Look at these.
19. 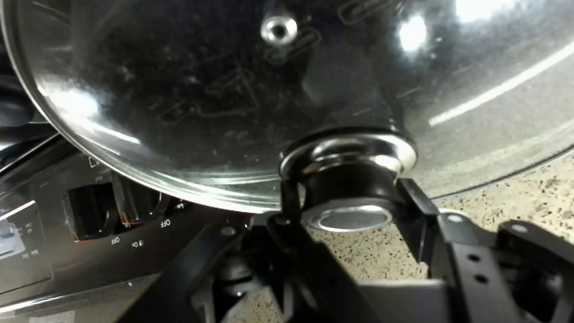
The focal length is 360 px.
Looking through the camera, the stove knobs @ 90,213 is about 335 mm away.
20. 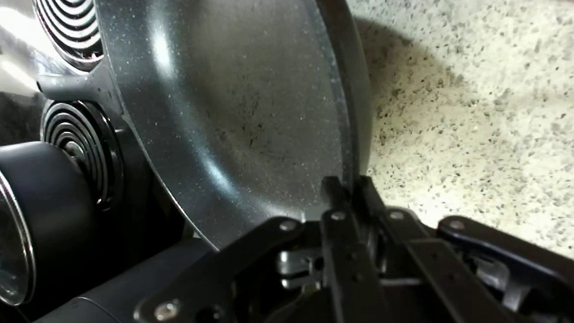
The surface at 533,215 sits 257 mm from the camera.
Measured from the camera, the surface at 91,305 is 302 mm away.
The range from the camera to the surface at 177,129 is 267 mm.
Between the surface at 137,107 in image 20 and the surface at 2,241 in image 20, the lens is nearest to the surface at 137,107 in image 20.
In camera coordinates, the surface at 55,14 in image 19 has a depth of 117 mm.
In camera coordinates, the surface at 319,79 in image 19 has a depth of 133 mm.
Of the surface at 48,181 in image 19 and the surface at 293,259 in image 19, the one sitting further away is the surface at 48,181 in image 19.
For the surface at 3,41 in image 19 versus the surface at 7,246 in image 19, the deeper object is the surface at 7,246 in image 19.
